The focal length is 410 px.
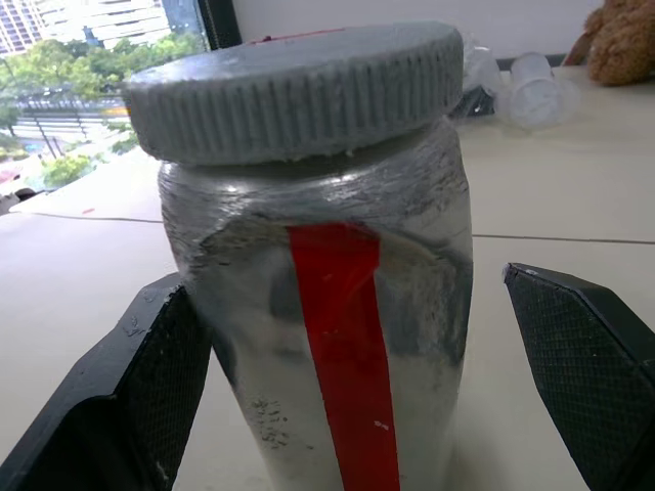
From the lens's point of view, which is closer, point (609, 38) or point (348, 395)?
point (348, 395)

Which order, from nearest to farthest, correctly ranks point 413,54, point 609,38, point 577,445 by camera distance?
point 413,54 < point 577,445 < point 609,38

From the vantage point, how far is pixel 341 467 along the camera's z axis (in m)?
0.080

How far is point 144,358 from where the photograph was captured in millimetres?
63

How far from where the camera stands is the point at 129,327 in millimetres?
66

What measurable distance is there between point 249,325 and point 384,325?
0.021 m

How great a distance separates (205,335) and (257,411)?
0.017m

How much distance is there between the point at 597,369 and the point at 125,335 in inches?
3.04

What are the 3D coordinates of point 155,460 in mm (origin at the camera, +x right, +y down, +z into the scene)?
(-27, 34, 64)

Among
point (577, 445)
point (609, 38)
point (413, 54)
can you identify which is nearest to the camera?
point (413, 54)

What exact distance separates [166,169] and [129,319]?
1.03 inches

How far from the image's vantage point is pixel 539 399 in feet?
0.285

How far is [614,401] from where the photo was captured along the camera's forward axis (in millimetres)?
62

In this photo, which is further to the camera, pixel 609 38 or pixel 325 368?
pixel 609 38

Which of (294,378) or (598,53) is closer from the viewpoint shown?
(294,378)

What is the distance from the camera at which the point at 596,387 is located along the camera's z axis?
6.5 cm

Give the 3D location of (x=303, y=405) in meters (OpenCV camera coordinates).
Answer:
(-0.004, 0.028, 0.071)

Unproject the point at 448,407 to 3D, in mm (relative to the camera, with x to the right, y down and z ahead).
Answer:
(24, 31, 78)

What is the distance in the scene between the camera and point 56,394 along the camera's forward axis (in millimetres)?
57

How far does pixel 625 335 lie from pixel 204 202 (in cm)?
6.9

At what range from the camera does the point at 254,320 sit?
0.063 metres

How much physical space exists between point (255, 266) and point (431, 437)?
0.165 ft

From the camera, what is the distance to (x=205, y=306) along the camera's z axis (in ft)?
0.206
